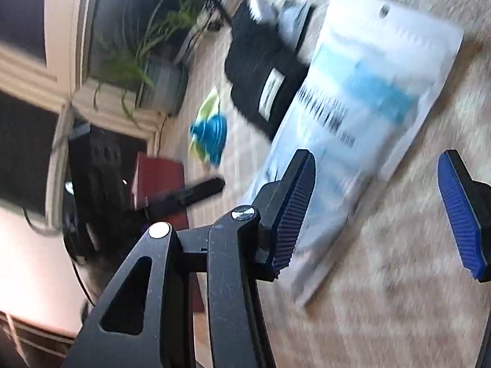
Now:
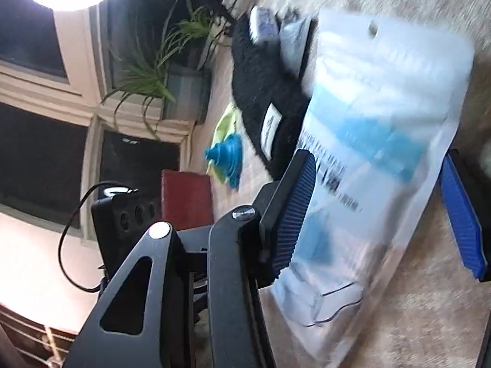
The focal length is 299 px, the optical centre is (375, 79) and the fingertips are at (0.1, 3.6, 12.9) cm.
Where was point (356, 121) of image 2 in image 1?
[362, 76]
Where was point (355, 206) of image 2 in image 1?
[353, 142]
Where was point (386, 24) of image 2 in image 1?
[395, 8]
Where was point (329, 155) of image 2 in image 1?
[334, 100]
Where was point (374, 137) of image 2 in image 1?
[376, 89]
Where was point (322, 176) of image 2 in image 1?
[325, 120]
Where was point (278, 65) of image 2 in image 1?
[278, 41]
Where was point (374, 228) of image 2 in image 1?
[366, 159]
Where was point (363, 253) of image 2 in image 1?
[353, 181]
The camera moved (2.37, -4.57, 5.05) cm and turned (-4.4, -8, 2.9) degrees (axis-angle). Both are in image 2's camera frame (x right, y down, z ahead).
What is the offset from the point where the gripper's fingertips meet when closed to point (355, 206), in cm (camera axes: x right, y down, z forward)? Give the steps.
Same point in image 1: (353, 142)
Lens distortion: too large to triangulate
Estimated depth ≈ 14.0 cm
Right of the camera ≈ -1.0 cm
Down from the camera ≈ 6.4 cm
Offset = (right, down, depth) - fingertips = (-1.0, 6.4, 14.0) - (0.1, 3.6, 12.9) = (-1.1, 2.8, 1.1) cm
Would the fingertips close on that exact spot? no
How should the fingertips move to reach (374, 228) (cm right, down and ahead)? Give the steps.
Same point in image 1: (366, 159)
Lens distortion: too large to triangulate
Estimated depth ≈ 13.0 cm
Right of the camera ≈ 0.0 cm
Down from the camera ≈ 7.1 cm
Offset = (right, down, depth) - fingertips = (0.0, 7.1, 13.0) - (0.1, 3.6, 12.9) = (-0.1, 3.5, 0.1) cm
Would the fingertips close on that exact spot? no
